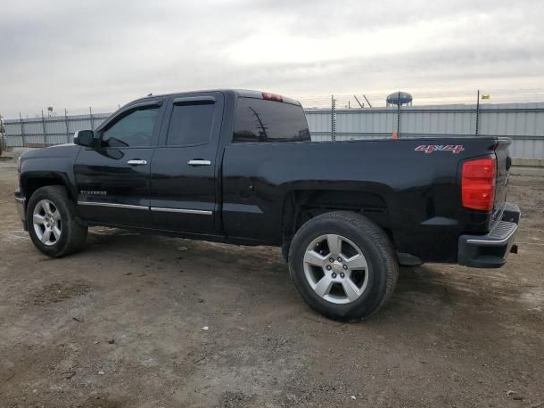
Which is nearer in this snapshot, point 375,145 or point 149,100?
point 375,145

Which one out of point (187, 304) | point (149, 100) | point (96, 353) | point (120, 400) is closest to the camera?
point (120, 400)

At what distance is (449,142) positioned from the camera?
3251mm

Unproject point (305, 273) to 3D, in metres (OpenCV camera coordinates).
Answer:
(0.27, 0.56, 3.73)

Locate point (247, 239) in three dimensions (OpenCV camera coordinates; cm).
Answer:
(-22, 32, 424)

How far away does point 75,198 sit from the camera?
5.34 meters

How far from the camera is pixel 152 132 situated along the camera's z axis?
4.83 m

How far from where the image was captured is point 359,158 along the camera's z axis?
11.6 feet

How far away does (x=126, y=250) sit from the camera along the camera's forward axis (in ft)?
19.3

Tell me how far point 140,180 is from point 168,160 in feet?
1.46

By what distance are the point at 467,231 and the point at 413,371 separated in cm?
104

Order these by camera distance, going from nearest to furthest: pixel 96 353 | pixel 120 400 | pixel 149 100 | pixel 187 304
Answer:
1. pixel 120 400
2. pixel 96 353
3. pixel 187 304
4. pixel 149 100

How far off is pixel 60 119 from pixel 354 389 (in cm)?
2920

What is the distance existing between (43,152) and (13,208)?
4.51 m

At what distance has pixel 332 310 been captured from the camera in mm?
3635

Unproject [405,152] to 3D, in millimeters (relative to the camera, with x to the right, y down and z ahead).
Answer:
(969, -373, 3372)

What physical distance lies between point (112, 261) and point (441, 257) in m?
3.69

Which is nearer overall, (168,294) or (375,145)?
(375,145)

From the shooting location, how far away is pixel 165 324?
368 cm

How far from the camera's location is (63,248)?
5410mm

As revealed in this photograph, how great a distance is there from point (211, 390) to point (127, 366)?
0.65 meters

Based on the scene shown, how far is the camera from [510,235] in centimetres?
339
